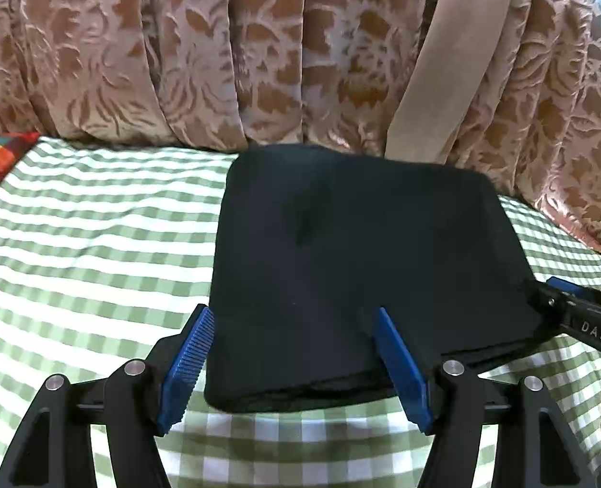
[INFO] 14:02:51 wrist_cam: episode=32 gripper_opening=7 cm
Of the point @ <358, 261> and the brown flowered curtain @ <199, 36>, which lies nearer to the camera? The point @ <358, 261>.
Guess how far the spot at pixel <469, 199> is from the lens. 253 mm.
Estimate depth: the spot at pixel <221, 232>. 203 mm.
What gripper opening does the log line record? 7 cm
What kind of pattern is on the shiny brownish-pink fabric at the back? Floral, leafy pattern
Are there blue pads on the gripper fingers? Yes
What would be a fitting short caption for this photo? Robot grippers near folded black cloth
